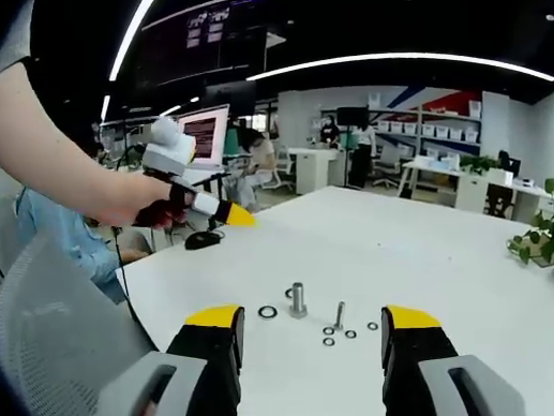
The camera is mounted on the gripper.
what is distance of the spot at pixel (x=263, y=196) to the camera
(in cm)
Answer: It's 373 centimetres away.
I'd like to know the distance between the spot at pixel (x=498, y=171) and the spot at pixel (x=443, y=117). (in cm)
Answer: Estimated: 278 centimetres.
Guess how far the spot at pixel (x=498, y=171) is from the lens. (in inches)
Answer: The depth is 71 inches.
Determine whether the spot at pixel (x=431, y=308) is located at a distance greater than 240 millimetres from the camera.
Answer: Yes
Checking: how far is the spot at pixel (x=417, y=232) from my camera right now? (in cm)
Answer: It's 67 centimetres away.
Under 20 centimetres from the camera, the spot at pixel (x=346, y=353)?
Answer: No
